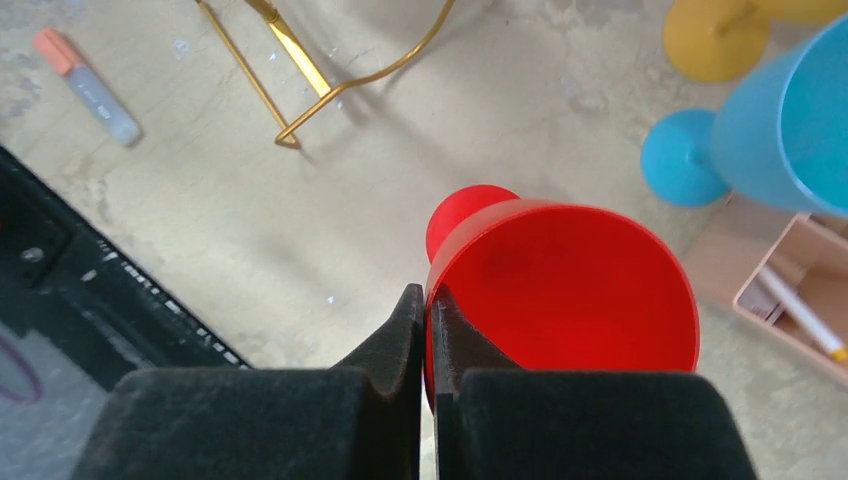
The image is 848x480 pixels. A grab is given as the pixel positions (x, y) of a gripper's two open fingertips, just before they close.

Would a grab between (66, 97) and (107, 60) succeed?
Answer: Yes

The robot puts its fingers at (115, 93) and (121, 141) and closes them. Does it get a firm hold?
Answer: No

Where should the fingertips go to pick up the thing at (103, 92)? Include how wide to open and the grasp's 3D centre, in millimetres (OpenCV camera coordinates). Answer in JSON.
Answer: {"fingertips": [[78, 104], [110, 71]], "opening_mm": 43, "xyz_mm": [-299, -140, 379]}

